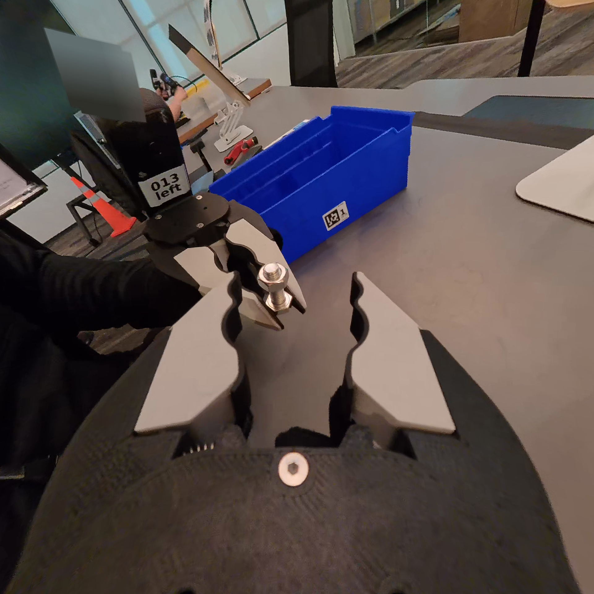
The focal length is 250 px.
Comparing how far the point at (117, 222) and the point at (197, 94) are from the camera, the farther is the point at (117, 222).
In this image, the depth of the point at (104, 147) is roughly 1.50m.
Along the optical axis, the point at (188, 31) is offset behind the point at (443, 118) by 3.12m.
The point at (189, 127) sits 1.59m from the camera.
